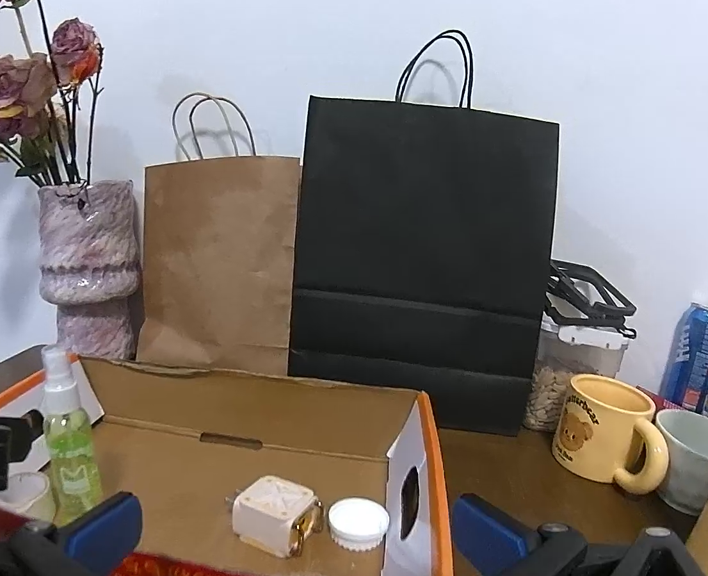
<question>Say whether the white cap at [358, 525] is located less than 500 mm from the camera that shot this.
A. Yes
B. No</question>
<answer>A</answer>
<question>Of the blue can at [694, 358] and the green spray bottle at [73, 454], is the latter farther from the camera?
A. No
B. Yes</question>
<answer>A</answer>
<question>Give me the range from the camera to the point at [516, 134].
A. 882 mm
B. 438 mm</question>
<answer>B</answer>
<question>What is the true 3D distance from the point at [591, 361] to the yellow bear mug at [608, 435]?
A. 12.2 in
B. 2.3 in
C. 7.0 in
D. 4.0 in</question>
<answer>D</answer>
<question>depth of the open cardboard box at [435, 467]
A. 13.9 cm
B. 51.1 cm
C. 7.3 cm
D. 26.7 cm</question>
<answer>D</answer>
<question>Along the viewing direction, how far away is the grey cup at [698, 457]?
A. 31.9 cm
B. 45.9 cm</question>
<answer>A</answer>
